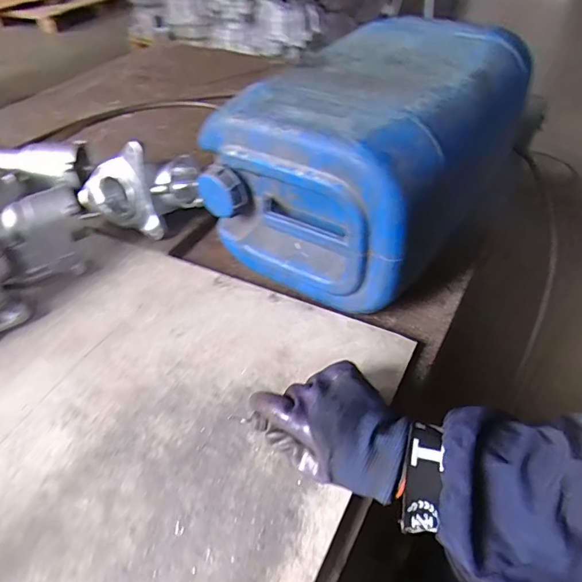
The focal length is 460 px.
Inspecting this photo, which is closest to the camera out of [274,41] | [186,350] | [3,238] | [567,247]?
[186,350]

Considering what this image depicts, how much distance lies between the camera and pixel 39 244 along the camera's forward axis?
2.016 feet

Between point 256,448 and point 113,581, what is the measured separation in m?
0.156

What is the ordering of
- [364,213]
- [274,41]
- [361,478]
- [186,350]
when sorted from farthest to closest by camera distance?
[274,41]
[186,350]
[364,213]
[361,478]

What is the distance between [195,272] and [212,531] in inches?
13.43

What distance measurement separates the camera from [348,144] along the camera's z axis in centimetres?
43.0

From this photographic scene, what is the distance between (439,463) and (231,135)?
0.385m

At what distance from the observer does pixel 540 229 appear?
47.36 inches

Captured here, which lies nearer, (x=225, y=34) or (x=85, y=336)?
(x=85, y=336)

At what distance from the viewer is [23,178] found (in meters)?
0.692

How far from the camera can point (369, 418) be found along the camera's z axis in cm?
39.4

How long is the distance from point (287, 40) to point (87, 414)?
190.5cm

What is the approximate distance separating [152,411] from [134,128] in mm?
722

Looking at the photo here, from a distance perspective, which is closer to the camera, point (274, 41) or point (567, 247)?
point (567, 247)

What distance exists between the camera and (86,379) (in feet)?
1.680

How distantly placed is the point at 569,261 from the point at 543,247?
0.181 meters

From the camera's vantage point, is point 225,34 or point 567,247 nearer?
point 567,247

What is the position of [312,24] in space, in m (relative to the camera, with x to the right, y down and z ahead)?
(0.092, -1.131, 1.941)

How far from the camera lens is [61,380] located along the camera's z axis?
51.2 centimetres

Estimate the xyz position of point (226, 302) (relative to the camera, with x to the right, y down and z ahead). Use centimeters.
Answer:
(-8.4, 1.5, 59.2)

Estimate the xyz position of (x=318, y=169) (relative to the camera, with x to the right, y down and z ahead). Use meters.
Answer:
(0.027, -0.121, 0.454)

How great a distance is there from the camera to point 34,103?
1.146 meters

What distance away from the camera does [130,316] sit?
58.5 cm
